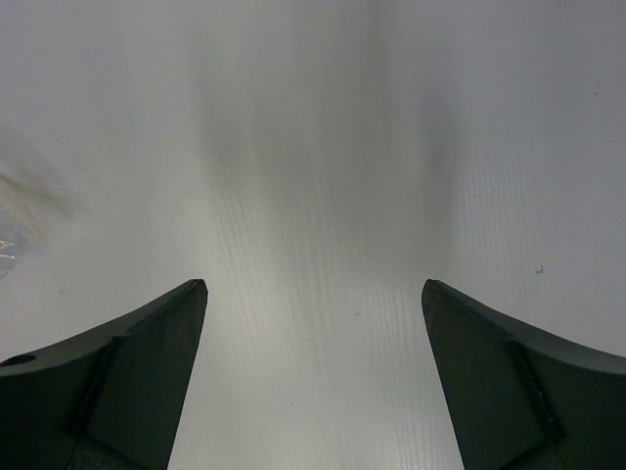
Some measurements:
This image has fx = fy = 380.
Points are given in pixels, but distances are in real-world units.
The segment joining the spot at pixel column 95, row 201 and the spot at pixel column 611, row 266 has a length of 33.6 cm.
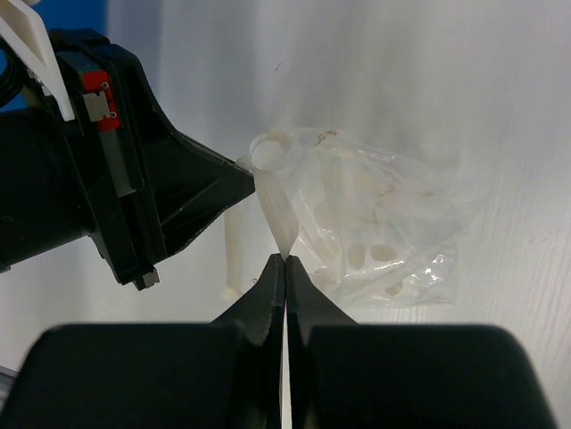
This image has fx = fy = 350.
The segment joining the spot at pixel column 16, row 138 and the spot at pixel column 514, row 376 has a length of 15.9 cm.
